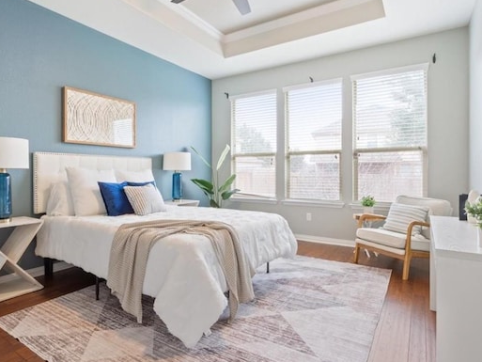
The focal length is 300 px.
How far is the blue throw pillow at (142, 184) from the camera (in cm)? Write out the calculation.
Opposite edges: (125, 183), (155, 183)
Physical size ≈ 35.1 cm
Size in the image = 155 - 125 = 30 px
Distance = focal length · physical size / size in the image = 300 · 35.1 / 30 = 351.0 cm
